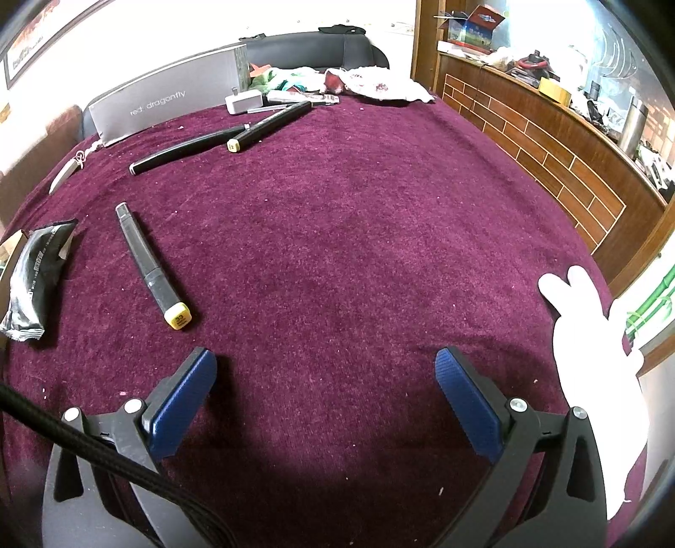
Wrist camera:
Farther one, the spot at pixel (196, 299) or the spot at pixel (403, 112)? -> The spot at pixel (403, 112)
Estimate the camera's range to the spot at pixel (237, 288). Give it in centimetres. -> 13.4 centimeters
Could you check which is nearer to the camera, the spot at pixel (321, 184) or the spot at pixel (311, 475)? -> The spot at pixel (311, 475)
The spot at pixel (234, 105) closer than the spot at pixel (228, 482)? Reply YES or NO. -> NO
